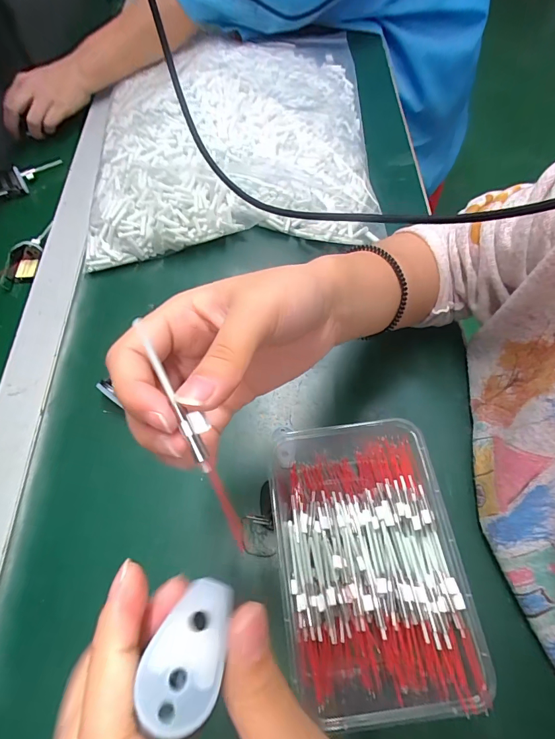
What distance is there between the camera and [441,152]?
879mm

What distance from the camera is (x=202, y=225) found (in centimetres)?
41.6

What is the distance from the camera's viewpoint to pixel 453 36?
65.1 centimetres

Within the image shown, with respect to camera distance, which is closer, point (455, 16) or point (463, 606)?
point (463, 606)

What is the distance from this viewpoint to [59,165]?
0.503 metres

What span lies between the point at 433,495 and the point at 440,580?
0.166 feet

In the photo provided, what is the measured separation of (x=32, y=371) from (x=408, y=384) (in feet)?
1.169

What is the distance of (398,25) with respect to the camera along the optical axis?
2.046 ft

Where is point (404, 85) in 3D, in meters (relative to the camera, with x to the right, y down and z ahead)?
(0.234, -0.523, 0.694)

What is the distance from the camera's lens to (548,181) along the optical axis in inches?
8.82

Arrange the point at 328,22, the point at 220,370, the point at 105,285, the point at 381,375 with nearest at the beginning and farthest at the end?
the point at 220,370
the point at 381,375
the point at 105,285
the point at 328,22

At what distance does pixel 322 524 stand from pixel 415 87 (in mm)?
802

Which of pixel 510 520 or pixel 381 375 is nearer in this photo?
pixel 510 520

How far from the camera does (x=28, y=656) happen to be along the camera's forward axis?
0.273m

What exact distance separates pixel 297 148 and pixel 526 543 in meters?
0.442

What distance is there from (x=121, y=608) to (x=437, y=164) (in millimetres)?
1069

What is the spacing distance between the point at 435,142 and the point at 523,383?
0.756 meters

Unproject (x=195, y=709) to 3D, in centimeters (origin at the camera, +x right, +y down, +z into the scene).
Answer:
(-2.1, 8.7, 9.6)

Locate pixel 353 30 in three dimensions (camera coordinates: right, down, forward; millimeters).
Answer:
(122, -546, 608)

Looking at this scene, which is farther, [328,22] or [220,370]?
[328,22]

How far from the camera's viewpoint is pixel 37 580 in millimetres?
294

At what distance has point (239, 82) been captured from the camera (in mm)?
482

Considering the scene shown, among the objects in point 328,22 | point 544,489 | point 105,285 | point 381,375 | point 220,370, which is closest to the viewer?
point 220,370
